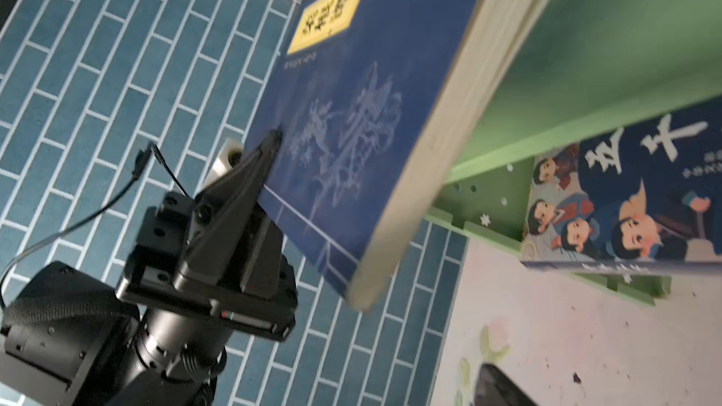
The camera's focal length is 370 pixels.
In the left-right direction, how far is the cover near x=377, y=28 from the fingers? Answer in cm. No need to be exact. 3 centimeters to the right
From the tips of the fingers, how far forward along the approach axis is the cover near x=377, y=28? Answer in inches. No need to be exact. About 3 inches
